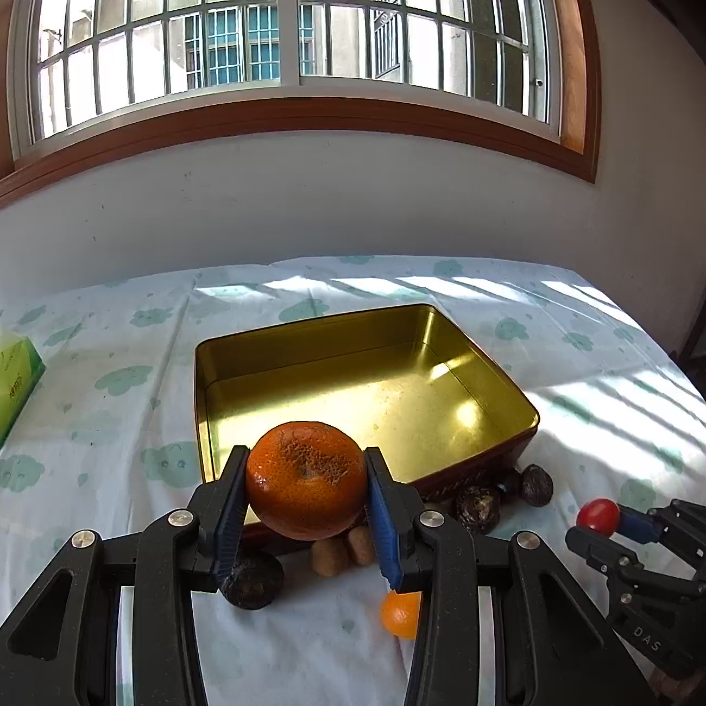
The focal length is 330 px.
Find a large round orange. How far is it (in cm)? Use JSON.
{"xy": [306, 480], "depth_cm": 9.5}
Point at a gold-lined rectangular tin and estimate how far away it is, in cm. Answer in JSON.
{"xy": [357, 353], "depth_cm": 33.8}
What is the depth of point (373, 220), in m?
0.614
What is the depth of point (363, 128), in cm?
48.9
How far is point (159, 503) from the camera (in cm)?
21.2
